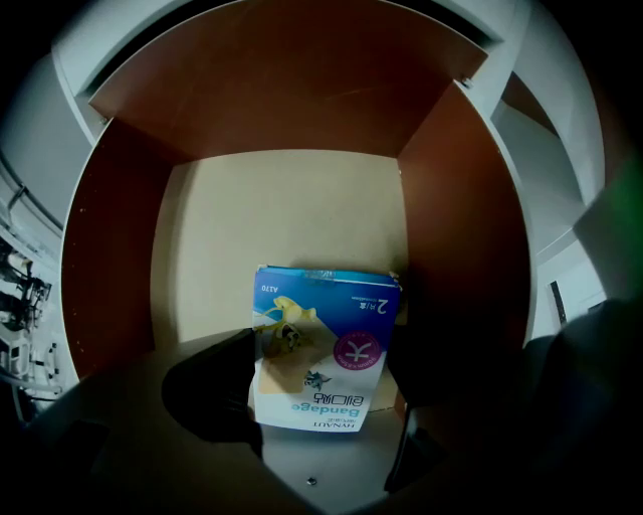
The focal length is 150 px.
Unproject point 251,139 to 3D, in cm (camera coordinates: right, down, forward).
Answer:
(-6.9, -11.4, 11.8)

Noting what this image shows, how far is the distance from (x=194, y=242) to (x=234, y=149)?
0.108 m

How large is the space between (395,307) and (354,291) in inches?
1.09

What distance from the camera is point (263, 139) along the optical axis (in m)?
0.120

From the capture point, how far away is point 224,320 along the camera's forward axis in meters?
0.121

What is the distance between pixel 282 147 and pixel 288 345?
177mm

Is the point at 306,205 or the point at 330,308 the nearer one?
the point at 330,308

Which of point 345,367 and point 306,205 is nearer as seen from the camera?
point 345,367

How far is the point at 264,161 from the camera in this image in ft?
0.446

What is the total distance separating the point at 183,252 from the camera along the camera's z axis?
127 millimetres

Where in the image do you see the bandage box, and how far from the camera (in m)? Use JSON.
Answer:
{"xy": [327, 323], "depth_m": 0.089}

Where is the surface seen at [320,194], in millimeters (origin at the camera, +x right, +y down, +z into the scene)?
(-1, -56, 132)

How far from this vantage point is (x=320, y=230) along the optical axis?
0.420 feet

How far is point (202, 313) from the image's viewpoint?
0.122 m

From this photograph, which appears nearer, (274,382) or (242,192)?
(274,382)

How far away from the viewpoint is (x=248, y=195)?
5.22 inches

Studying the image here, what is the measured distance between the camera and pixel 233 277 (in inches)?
4.93
